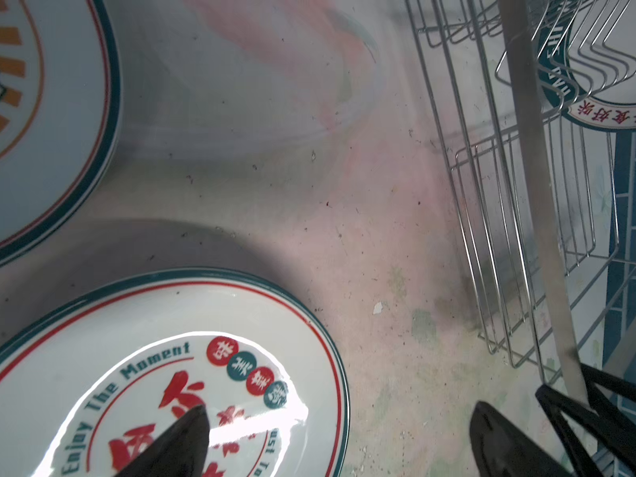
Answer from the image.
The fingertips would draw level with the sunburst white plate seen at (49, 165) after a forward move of 6.0 centimetres.
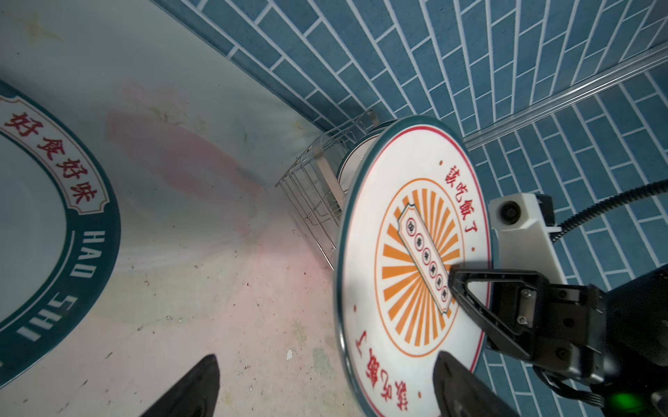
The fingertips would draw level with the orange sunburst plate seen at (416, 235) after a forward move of 7.1 centimetres.
